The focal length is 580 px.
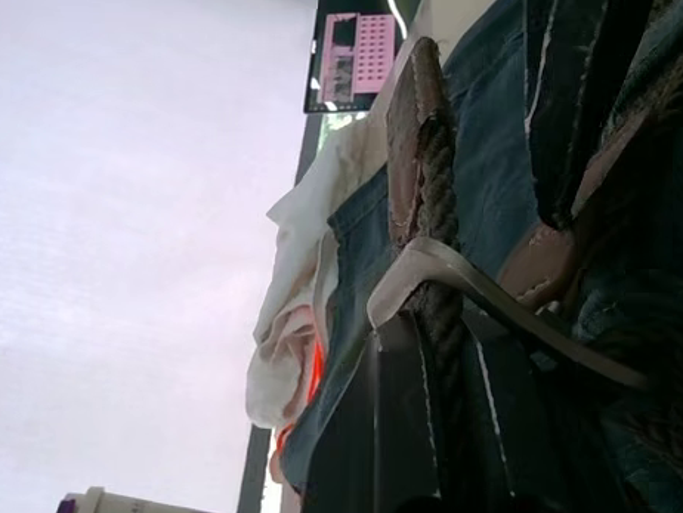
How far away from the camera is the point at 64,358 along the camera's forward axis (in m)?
0.806

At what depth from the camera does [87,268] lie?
0.878 m

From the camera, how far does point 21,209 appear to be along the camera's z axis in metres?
0.881

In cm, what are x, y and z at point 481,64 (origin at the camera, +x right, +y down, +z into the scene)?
(7.7, -10.7, 32.4)

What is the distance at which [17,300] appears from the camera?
0.823 m

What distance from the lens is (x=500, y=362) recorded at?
0.071m

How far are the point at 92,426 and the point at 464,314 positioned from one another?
78.9cm

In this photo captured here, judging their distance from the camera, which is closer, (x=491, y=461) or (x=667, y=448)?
(x=491, y=461)

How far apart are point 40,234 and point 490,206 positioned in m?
0.790

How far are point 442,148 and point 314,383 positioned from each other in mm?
436

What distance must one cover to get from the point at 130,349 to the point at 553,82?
2.714 ft

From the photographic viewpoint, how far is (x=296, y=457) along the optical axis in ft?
1.395

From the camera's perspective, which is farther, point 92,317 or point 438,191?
point 92,317

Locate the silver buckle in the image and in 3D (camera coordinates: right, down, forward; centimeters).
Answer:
[426, 255], at (1.3, 0.0, 9.1)

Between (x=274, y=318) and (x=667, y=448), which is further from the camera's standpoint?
(x=274, y=318)

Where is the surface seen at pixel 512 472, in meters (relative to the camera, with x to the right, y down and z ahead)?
(0.017, 0.022, 0.057)

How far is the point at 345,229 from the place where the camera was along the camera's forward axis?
0.528 metres

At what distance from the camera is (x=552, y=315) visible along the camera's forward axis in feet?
0.334
